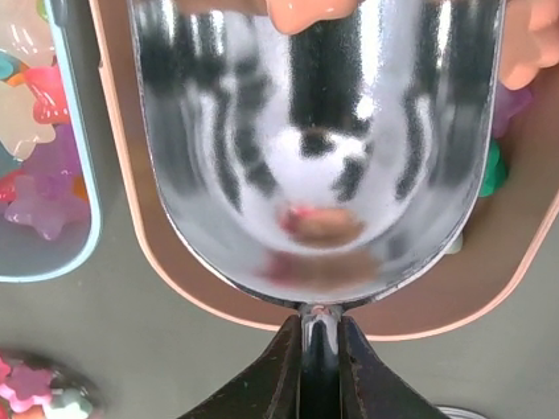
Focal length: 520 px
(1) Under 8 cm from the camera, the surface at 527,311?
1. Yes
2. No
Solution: 2
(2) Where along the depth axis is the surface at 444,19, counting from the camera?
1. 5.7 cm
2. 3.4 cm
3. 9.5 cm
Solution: 3
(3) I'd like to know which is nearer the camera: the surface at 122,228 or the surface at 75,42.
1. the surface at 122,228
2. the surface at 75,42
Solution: 2
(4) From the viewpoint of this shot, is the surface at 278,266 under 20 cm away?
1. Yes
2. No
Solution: 1
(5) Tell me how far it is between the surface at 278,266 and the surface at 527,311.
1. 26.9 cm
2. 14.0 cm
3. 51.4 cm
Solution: 2
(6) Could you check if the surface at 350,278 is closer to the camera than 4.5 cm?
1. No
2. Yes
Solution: 1
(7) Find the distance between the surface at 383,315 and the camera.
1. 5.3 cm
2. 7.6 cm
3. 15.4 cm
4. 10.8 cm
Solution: 3
